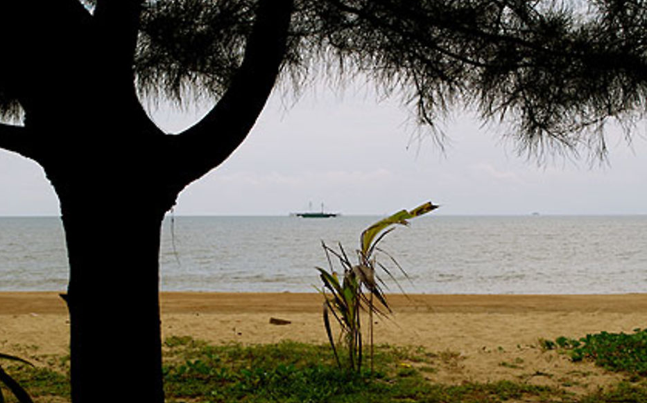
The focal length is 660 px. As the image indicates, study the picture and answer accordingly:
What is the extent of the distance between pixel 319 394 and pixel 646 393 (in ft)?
7.21

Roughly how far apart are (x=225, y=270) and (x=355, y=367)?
68.4 ft

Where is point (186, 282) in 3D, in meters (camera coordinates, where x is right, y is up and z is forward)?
(-4.29, -2.56, 20.86)

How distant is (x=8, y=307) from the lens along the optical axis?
37.0 feet

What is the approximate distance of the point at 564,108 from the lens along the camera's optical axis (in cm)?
330

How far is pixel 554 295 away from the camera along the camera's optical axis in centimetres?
1488

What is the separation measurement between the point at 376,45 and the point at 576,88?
3.27ft

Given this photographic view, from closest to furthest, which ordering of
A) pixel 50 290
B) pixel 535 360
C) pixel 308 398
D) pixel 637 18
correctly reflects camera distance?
pixel 637 18 → pixel 308 398 → pixel 535 360 → pixel 50 290

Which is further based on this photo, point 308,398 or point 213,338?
point 213,338

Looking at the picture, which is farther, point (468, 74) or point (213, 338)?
point (213, 338)

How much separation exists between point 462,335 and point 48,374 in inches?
171

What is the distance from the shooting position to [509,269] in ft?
86.1

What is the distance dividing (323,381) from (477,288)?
15203 millimetres

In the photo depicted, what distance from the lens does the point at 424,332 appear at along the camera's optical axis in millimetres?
7694

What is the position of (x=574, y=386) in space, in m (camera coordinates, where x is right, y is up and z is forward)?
(1.82, -1.35, 4.80)

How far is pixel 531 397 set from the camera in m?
4.52

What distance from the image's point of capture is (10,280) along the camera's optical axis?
22.1 metres

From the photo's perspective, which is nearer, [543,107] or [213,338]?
[543,107]

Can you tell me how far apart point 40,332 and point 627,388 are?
238 inches

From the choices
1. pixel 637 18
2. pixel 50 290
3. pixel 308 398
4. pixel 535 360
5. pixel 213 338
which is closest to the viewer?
pixel 637 18

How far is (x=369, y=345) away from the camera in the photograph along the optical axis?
22.3 feet

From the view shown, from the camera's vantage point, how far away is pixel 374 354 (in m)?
6.05

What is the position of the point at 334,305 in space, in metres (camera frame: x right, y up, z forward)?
(0.08, -0.72, 4.61)
